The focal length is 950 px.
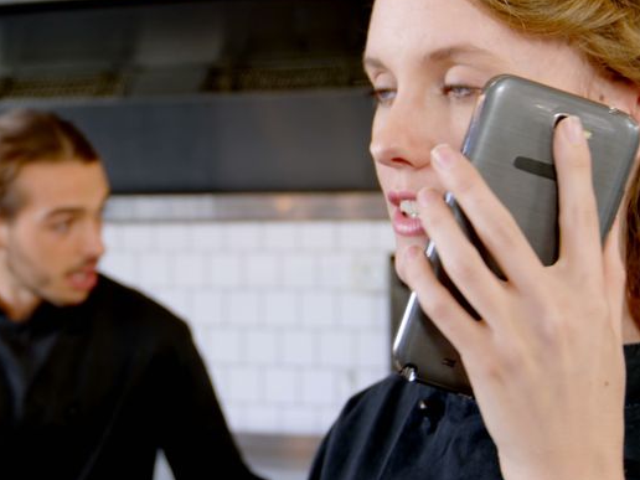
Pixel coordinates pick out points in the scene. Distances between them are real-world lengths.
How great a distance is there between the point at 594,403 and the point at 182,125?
8.41ft

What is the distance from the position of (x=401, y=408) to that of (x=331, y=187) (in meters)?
2.29

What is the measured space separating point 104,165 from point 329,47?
2.94 ft

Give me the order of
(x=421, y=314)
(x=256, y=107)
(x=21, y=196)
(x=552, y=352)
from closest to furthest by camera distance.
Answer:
(x=552, y=352) → (x=421, y=314) → (x=21, y=196) → (x=256, y=107)

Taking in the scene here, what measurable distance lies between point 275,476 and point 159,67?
1.42 meters

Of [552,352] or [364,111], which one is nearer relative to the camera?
[552,352]

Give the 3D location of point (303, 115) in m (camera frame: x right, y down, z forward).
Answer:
(-0.05, -0.38, 2.97)

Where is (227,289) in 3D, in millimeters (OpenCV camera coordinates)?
(-343, 184, 3525)

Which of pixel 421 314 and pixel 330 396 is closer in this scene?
pixel 421 314

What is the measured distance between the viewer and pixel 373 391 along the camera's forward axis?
1.22 metres

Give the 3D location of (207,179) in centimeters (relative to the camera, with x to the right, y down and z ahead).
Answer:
(-40, -22, 339)

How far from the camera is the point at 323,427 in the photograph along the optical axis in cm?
350

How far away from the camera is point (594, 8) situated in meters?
0.83

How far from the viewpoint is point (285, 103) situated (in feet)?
9.50

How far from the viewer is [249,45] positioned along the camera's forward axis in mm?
3095

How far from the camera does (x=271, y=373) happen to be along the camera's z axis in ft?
11.5

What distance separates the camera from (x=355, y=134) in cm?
308

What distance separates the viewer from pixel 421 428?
3.56 feet

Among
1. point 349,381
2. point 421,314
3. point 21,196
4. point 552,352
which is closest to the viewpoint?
point 552,352

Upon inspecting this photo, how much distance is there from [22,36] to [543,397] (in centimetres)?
286

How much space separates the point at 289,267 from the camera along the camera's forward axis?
348 cm

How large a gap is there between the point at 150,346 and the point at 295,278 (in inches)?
56.8

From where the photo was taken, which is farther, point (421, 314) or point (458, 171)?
point (421, 314)
